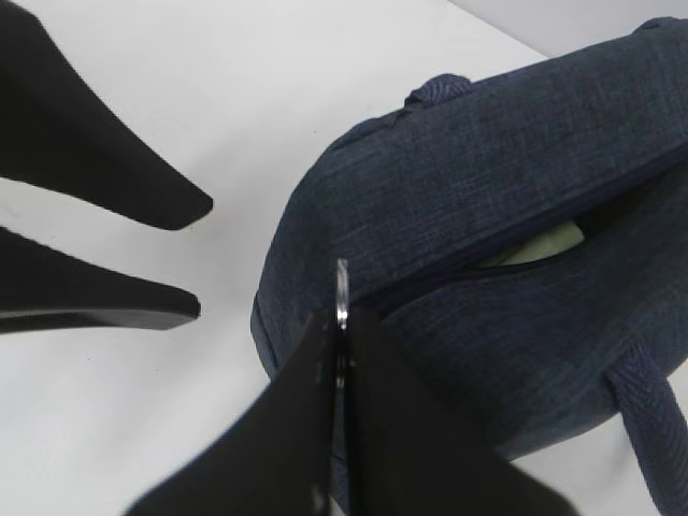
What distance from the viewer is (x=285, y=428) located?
0.244ft

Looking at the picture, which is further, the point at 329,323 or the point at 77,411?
the point at 77,411

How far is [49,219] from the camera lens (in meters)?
0.35

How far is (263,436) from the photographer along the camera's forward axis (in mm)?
72

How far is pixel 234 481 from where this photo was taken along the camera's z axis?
0.203ft

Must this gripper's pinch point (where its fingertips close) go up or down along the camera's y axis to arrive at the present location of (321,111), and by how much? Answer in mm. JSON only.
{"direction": "up", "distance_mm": 133}

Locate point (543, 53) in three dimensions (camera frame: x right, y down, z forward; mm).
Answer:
(200, -188, 540)

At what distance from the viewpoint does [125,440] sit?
0.28m

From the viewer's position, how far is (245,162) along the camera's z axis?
0.40 metres

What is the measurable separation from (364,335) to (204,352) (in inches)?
9.25

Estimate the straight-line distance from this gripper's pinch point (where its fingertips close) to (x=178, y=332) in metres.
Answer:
0.22

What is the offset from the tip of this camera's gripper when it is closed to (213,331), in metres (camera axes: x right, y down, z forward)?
(-0.080, 0.031, 0.202)

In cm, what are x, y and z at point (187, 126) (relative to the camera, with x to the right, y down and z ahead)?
(-12.5, -8.8, 41.6)

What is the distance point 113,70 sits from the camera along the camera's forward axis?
439 millimetres

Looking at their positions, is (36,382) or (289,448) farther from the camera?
(36,382)

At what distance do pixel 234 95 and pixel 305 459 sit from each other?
41.2 cm

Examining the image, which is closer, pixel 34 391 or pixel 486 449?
pixel 486 449

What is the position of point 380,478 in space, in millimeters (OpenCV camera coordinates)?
(4, 28, 63)

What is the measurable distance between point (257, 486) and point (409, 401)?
0.03m

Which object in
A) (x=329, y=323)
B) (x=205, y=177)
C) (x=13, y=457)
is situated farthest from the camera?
(x=205, y=177)

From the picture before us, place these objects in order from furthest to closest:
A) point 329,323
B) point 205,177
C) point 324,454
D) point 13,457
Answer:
1. point 205,177
2. point 13,457
3. point 329,323
4. point 324,454

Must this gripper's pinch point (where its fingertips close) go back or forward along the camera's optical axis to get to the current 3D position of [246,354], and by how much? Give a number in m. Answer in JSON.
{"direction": "forward", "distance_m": 0.196}

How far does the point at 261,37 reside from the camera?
1.597 ft

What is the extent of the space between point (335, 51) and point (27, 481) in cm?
40.0

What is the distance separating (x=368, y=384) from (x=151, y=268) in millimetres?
286

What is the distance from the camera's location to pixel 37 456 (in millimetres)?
276

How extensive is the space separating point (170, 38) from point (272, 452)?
0.47 meters
